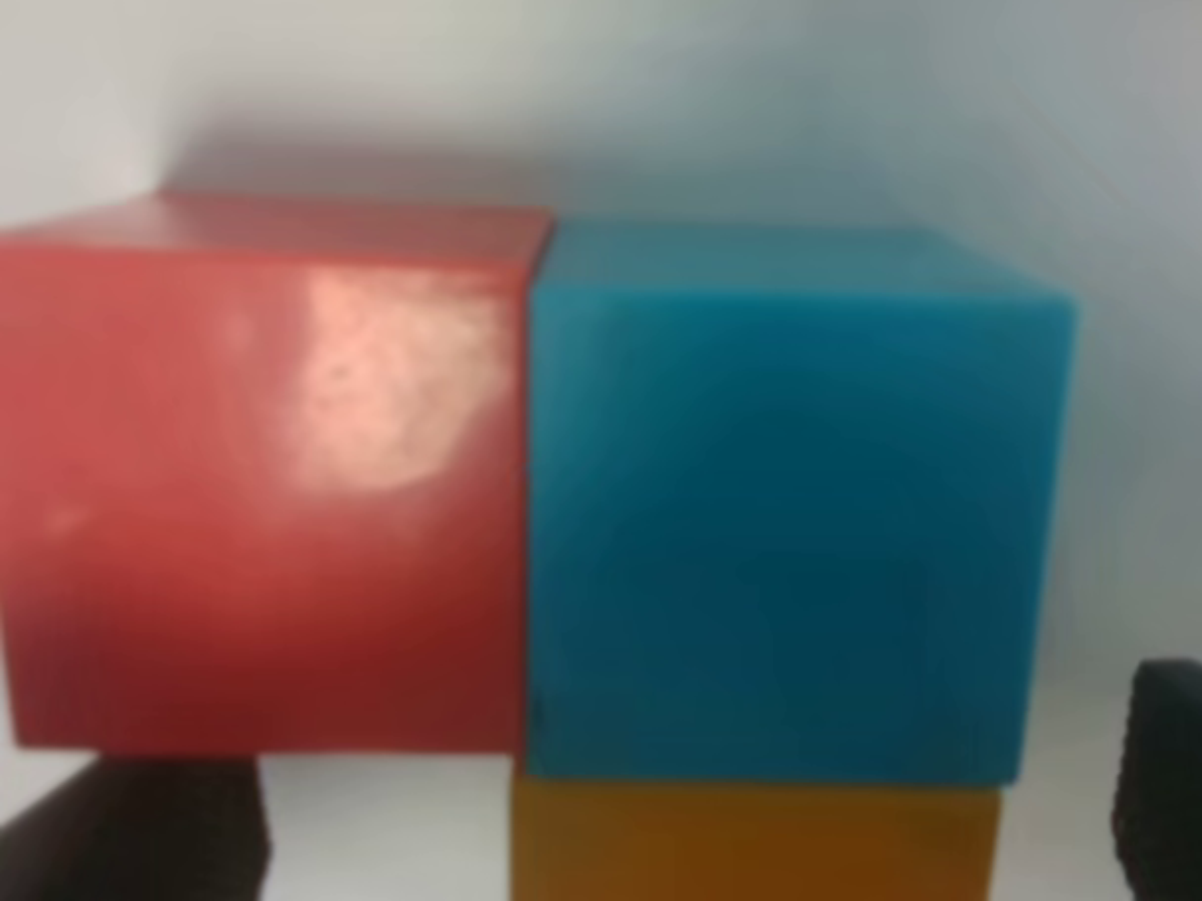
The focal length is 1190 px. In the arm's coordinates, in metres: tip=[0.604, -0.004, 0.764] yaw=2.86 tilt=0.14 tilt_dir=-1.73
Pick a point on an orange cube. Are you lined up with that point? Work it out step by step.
Orange cube: at (752, 844)
Where the gripper would land: (674, 740)
Gap right in the picture ≈ 0.007 m
Gap up in the picture ≈ -0.002 m
Picture right, in the arm's axes = (cos(yaw), sin(yaw)) = (cos(2.86), sin(2.86)) = (-0.961, 0.278)
Picture up, in the arm's axes = (-sin(yaw), cos(yaw)) = (-0.278, -0.961)
Move = gap right · picture right + gap up · picture up = 0.007 · (-0.961, 0.278) + (-0.002) · (-0.278, -0.961) = (-0.006, 0.004) m
Goal = tip + move = (0.604, -0.004) + (-0.006, 0.004) = (0.598, 0.000) m
Distance to move = √((-0.006)² + 0.004²) = 0.007 m
Lined up (within 0.02 m)? 0.007 < 0.02, so yes
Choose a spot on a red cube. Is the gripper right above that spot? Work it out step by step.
Red cube: at (267, 475)
Where the gripper would land: (674, 740)
Gap right in the picture ≈ -0.033 m
Gap up in the picture ≈ 0.033 m
Picture right, in the arm's axes = (cos(yaw), sin(yaw)) = (cos(2.86), sin(2.86)) = (-0.961, 0.278)
Picture up, in the arm's axes = (-sin(yaw), cos(yaw)) = (-0.278, -0.961)
Move = gap right · picture right + gap up · picture up = -0.033 · (-0.961, 0.278) + 0.033 · (-0.278, -0.961) = (0.023, -0.041) m
Goal = tip + move = (0.604, -0.004) + (0.023, -0.041) = (0.627, -0.045) m
Distance to move = √(0.023² + (-0.041)²) = 0.047 m
Lined up (within 0.02 m)? 0.047 ≥ 0.02, so no
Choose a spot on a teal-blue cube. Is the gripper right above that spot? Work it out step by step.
Teal-blue cube: at (781, 508)
Where the gripper would land: (674, 740)
Gap right in the picture ≈ 0.008 m
Gap up in the picture ≈ 0.030 m
Picture right, in the arm's axes = (cos(yaw), sin(yaw)) = (cos(2.86), sin(2.86)) = (-0.961, 0.278)
Picture up, in the arm's axes = (-sin(yaw), cos(yaw)) = (-0.278, -0.961)
Move = gap right · picture right + gap up · picture up = 0.008 · (-0.961, 0.278) + 0.030 · (-0.278, -0.961) = (-0.016, -0.027) m
Goal = tip + move = (0.604, -0.004) + (-0.016, -0.027) = (0.588, -0.031) m
Distance to move = √((-0.016)² + (-0.027)²) = 0.031 m
Lined up (within 0.02 m)? 0.031 ≥ 0.02, so no
